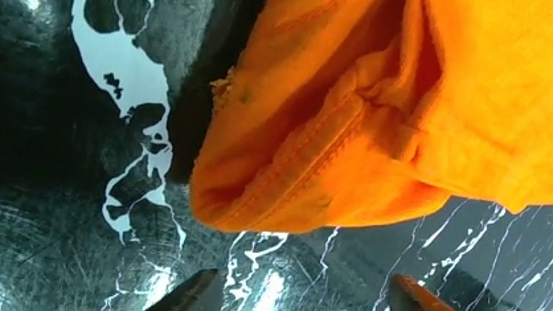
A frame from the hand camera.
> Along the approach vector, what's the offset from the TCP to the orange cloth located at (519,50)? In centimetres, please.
7.0 cm
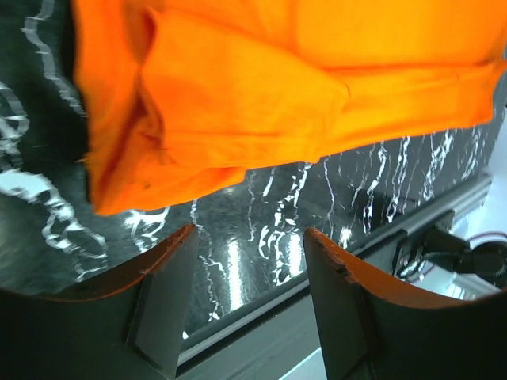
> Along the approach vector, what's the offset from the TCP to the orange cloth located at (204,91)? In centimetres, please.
8.4 cm
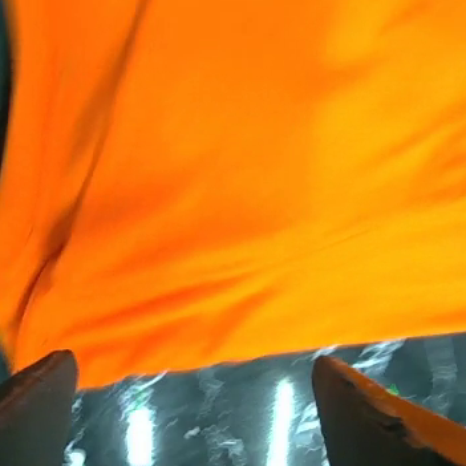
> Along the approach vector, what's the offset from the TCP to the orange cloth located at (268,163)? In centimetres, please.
10.3 cm
